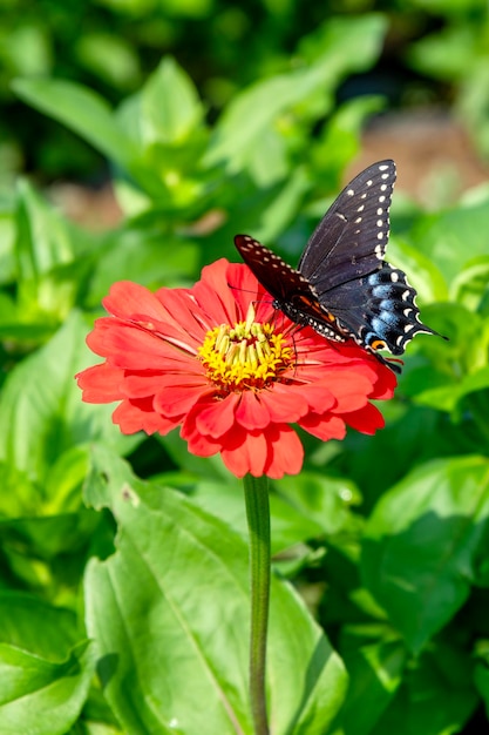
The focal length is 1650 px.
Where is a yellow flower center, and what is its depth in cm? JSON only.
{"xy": [245, 355], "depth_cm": 43.4}
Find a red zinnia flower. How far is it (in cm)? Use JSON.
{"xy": [229, 372], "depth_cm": 43.1}
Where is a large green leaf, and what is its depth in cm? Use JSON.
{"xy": [194, 621], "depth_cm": 48.5}
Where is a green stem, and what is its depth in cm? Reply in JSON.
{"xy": [258, 592], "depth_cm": 42.0}
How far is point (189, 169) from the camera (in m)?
0.682
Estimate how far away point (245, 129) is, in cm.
69.1
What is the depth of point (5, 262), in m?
0.668
